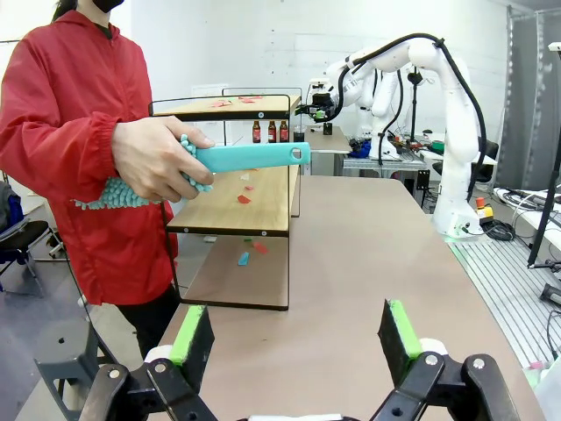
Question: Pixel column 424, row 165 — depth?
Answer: Its depth is about 206.6 cm.

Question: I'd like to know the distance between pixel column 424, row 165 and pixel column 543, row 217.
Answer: ~148.8 cm

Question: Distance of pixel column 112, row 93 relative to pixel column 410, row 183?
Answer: Around 237.4 cm, point to point.

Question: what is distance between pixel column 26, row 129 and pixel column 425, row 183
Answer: About 227.0 cm apart.

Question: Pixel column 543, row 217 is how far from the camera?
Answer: I'd estimate 65.0 cm.

